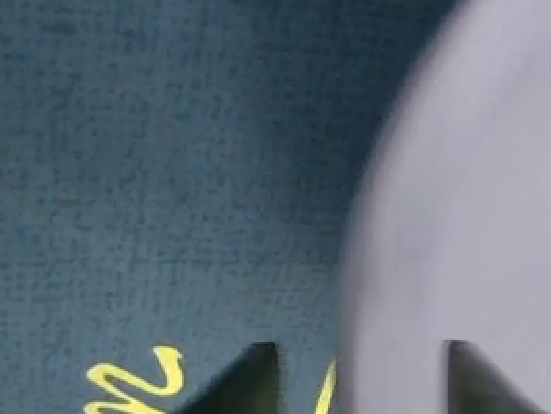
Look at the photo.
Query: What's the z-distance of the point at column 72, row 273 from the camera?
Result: 0.185 m
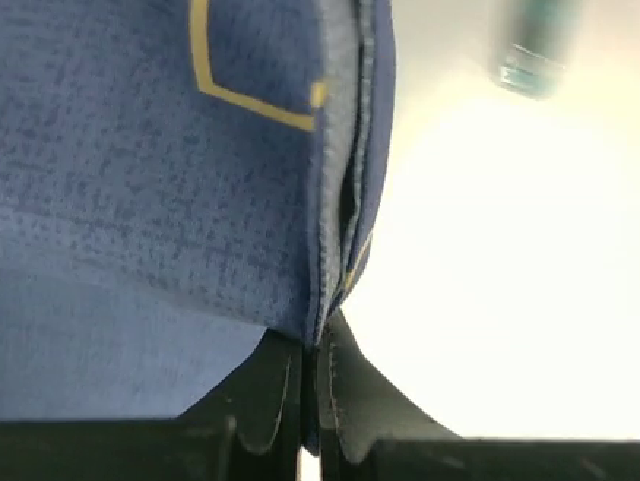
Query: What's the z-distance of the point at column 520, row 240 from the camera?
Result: 0.245 m
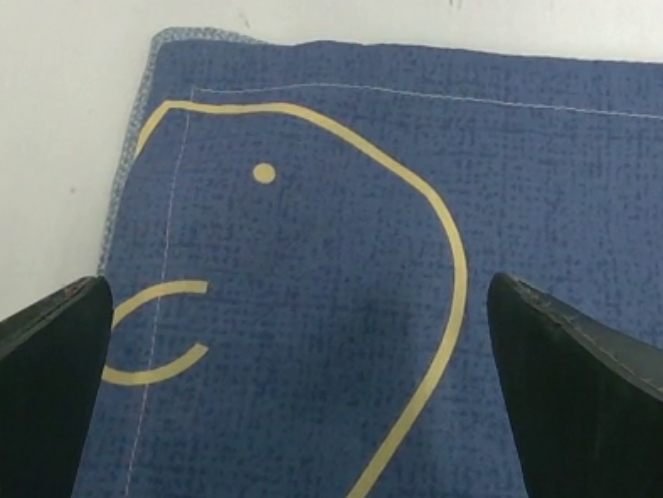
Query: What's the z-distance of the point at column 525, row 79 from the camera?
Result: 0.224 m
